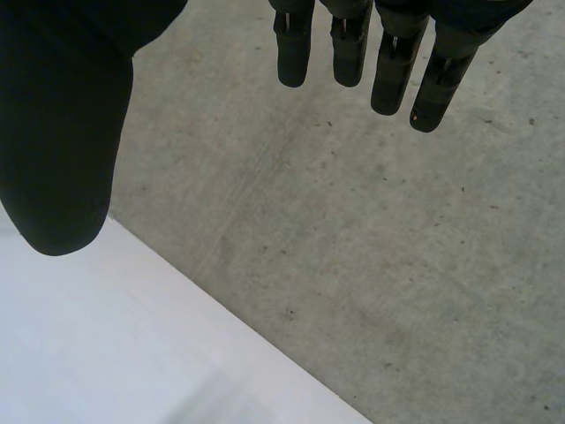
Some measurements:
How far off is the spot at pixel (320, 307) from whoever took this picture (cm)?

Roughly 67.1 cm

Where along the depth axis is the spot at pixel (79, 273), counting from the camera (cm)?

Roughly 54.6 cm

From the camera's point of view, is the spot at pixel (526, 181) more than 100 cm away? (yes/no)

No

I need to know which is nearer the camera, the spot at pixel (433, 147) or the spot at pixel (160, 112).

The spot at pixel (433, 147)

Using depth, how far is the spot at pixel (380, 124) from the spot at pixel (79, 273) (cm)?

Roughly 57.4 cm

What's the camera depth reading for the spot at pixel (380, 124) (cm)?

Roughly 64.1 cm

Find the depth of the spot at pixel (314, 140). Measure in cm.

Roughly 67.4 cm

